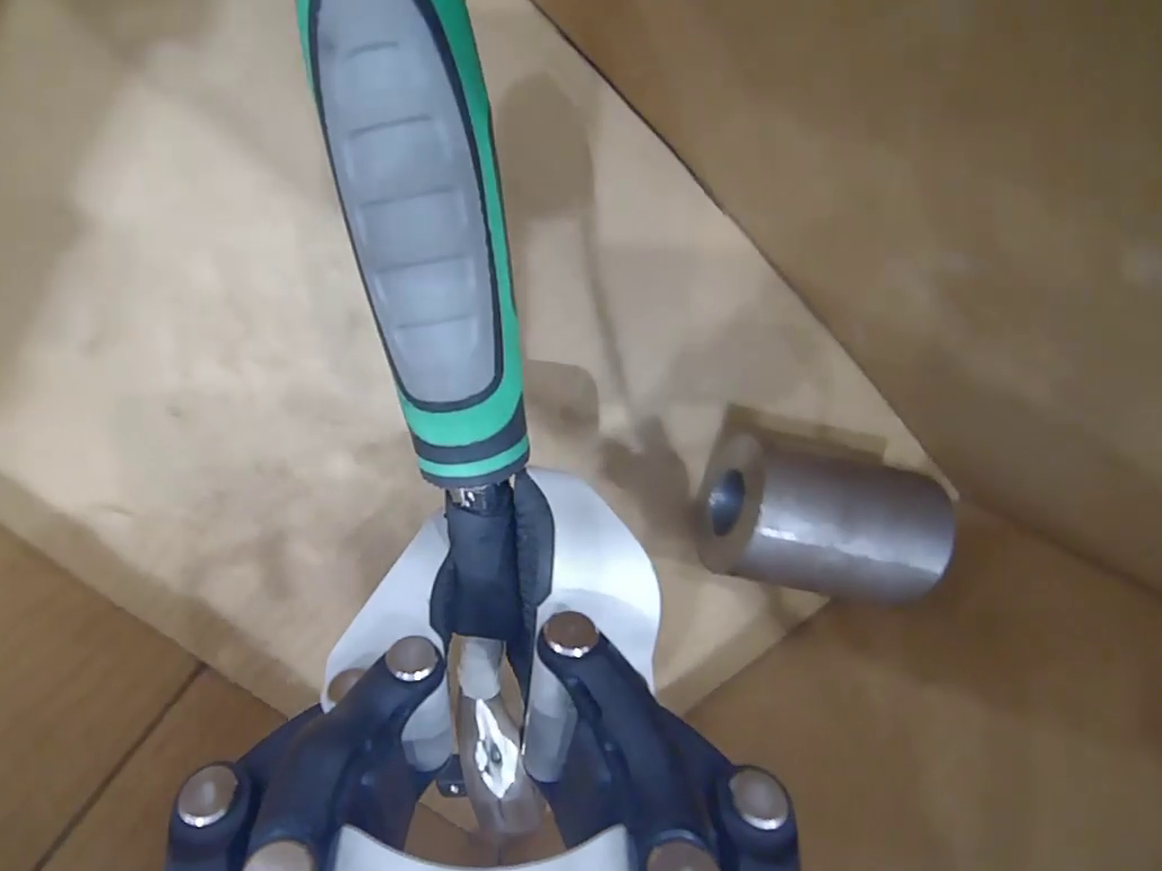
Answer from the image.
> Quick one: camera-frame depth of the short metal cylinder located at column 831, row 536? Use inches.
Maybe 5.2 inches.
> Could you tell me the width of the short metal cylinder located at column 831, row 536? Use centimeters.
I'd say 3.5 centimeters.
